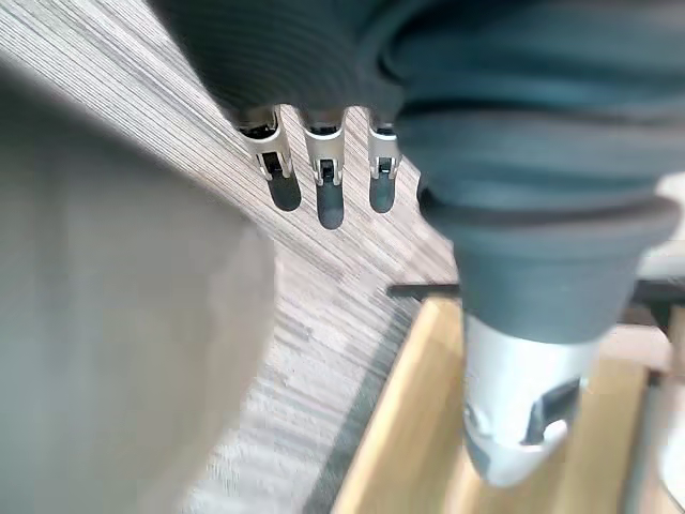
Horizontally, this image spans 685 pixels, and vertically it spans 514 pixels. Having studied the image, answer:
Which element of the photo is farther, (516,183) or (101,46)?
(101,46)

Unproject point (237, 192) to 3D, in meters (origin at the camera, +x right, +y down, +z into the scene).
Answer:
(-0.174, -0.114, 0.491)

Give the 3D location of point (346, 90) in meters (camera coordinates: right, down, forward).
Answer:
(-0.001, -0.035, 0.065)

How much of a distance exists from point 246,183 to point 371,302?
1.009ft

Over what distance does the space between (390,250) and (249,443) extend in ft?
1.354

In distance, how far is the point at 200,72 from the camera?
0.252 feet

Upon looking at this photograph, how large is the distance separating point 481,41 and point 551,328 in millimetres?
43

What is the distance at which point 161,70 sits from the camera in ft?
1.449

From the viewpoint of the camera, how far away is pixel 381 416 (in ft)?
1.676

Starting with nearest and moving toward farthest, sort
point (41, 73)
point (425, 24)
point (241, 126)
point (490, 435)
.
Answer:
point (425, 24) < point (490, 435) < point (241, 126) < point (41, 73)

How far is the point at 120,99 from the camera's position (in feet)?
1.361

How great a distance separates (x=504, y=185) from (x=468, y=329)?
29 millimetres

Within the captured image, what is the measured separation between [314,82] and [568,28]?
46 mm

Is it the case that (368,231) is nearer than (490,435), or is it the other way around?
(490,435)

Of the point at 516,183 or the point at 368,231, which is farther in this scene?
the point at 368,231

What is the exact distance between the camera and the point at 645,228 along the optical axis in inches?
1.77

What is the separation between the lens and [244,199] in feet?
1.630

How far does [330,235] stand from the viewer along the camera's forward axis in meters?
0.575

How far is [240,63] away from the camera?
6.6 centimetres

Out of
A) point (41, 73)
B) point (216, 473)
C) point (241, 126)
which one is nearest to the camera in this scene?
point (241, 126)

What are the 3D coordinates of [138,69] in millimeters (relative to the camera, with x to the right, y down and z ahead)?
(-282, -262, 427)

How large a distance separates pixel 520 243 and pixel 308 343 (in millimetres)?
525

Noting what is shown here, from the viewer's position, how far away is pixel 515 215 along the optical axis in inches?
1.84
